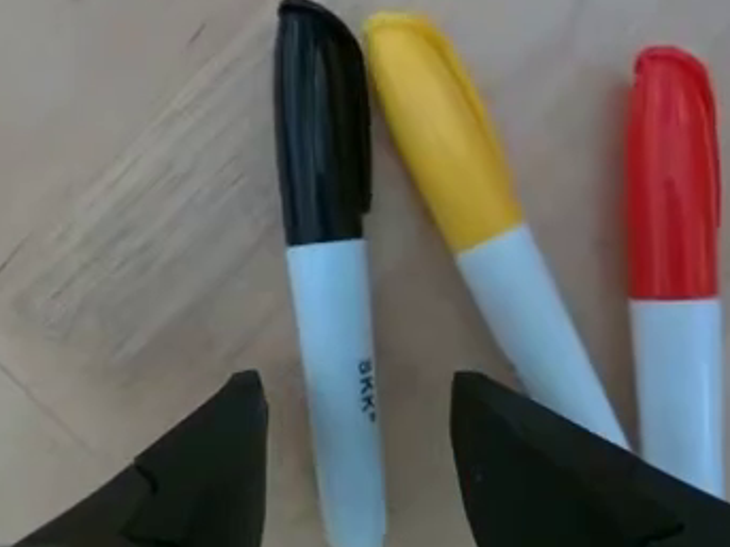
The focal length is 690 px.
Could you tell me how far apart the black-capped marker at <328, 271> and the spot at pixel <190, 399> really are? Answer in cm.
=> 3
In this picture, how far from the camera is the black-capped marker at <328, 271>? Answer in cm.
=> 10
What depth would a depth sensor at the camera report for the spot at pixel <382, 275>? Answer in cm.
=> 11
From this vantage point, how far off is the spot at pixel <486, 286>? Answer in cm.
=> 10
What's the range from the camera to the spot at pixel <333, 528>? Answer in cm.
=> 11
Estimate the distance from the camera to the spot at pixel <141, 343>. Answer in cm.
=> 11
